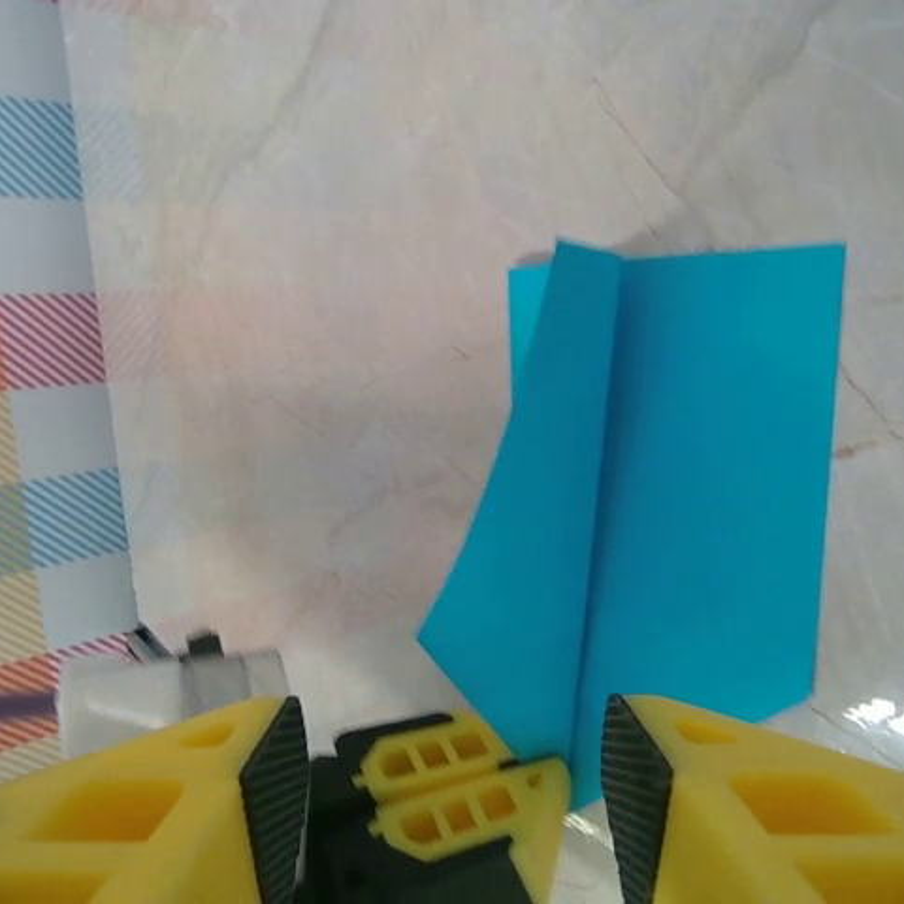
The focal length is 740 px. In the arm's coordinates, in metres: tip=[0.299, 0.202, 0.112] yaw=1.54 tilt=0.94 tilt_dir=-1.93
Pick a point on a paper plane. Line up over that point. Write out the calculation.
Paper plane: pixel (695, 473)
Going straight down, the gripper lands at: (847, 557)
Gap right in the image: about -0.038 m
Gap up in the image: about 0.012 m
Image right, in the arm's axes = (cos(yaw), sin(yaw)) = (cos(1.54), sin(1.54)) = (0.031, 1.000)
Image up, in the arm's axes = (-sin(yaw), cos(yaw)) = (-1.000, 0.031)
Move = gap right * image right + gap up * image up = -0.038 * (0.031, 1.000) + 0.012 * (-1.000, 0.031) = (-0.013, -0.038) m
Goal = tip + move = (0.299, 0.202) + (-0.013, -0.038) = (0.286, 0.164) m
Distance to move = sqrt((-0.013)^2 + (-0.038)^2) = 0.040 m
Already lined up (within 0.02 m)? 0.040 >= 0.02, so no
